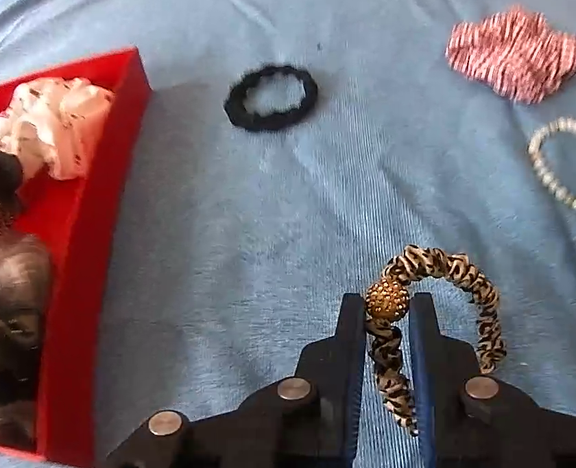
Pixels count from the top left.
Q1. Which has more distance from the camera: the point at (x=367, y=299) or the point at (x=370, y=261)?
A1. The point at (x=370, y=261).

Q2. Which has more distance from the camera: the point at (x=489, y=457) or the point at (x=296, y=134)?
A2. The point at (x=296, y=134).

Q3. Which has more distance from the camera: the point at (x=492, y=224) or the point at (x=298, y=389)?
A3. The point at (x=492, y=224).

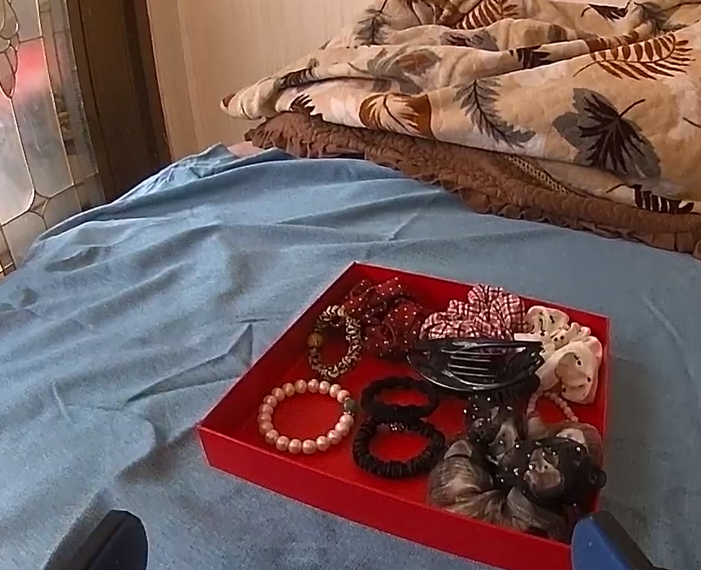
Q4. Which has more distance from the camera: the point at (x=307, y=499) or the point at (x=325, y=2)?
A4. The point at (x=325, y=2).

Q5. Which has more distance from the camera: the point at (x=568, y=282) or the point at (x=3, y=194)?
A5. The point at (x=3, y=194).

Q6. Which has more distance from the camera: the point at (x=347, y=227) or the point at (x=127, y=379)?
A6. The point at (x=347, y=227).

